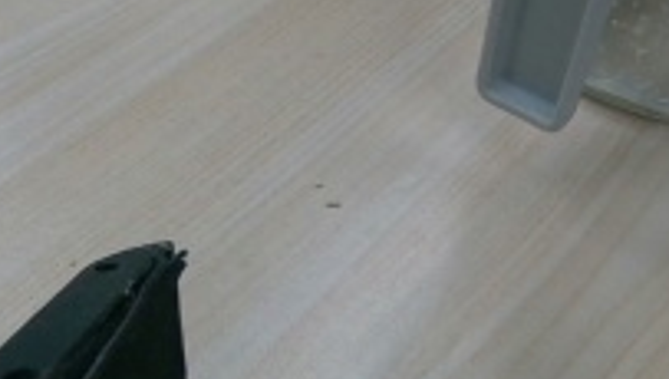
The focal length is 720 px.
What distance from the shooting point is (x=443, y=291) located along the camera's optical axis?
0.508 ft

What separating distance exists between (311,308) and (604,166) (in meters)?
0.08

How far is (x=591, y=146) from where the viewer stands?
0.18m

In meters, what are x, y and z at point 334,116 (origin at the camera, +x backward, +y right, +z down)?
(-0.189, 0.000, -0.019)

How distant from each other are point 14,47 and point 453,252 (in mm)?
138

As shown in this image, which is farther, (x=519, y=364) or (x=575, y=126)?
(x=575, y=126)

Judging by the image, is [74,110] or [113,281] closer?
[113,281]

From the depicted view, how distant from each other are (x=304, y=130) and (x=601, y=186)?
7.6cm

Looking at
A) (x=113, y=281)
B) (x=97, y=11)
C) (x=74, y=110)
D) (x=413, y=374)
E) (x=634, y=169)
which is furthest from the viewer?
(x=97, y=11)

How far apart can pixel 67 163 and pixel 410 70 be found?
92 mm

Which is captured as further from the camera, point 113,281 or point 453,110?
point 453,110

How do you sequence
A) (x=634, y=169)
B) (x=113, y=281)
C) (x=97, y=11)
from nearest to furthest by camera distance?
(x=113, y=281)
(x=634, y=169)
(x=97, y=11)

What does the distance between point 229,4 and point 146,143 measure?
5.8cm

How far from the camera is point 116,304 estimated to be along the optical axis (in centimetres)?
8.0

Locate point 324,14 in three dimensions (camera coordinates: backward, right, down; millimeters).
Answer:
(-216, -2, -51)

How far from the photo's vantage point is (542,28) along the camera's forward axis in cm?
14.2

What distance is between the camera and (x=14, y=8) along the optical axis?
0.730 feet

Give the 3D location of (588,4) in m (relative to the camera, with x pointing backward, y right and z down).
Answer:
(-0.133, 0.048, -0.034)

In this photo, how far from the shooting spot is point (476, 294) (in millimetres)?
154

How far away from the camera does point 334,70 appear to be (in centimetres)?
20.0

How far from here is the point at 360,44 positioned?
207mm

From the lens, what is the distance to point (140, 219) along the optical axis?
17.1cm

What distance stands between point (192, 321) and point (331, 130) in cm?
6.2
